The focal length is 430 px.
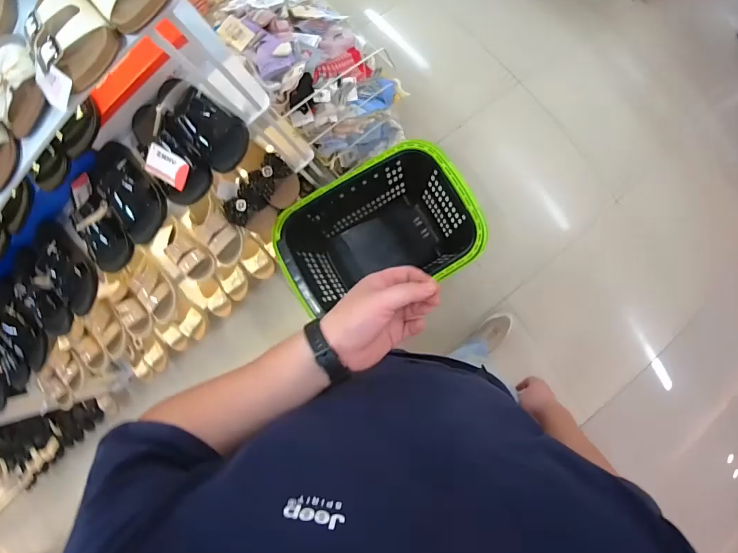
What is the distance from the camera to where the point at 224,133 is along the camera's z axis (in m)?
0.676

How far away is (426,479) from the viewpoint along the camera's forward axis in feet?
0.945

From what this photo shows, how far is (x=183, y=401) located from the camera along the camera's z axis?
0.400 meters

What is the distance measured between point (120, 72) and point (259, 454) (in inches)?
28.92

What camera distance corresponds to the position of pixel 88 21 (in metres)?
0.338

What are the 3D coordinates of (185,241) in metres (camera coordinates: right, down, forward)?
(-0.481, -0.090, 1.057)

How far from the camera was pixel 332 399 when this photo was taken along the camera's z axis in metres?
0.420

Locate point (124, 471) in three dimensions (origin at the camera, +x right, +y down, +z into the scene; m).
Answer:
(-0.188, 0.153, 0.269)

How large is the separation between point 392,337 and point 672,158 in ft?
7.399

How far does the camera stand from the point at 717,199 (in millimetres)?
1967

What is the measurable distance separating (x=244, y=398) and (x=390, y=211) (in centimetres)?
132.1

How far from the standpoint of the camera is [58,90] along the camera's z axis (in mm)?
352

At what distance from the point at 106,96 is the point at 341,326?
647mm

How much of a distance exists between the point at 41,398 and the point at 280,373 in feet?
4.831

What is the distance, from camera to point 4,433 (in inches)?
48.12

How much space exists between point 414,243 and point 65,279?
49.40 inches

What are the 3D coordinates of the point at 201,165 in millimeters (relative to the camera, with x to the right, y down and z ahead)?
(-286, -190, 681)

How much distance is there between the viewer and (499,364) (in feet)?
5.107
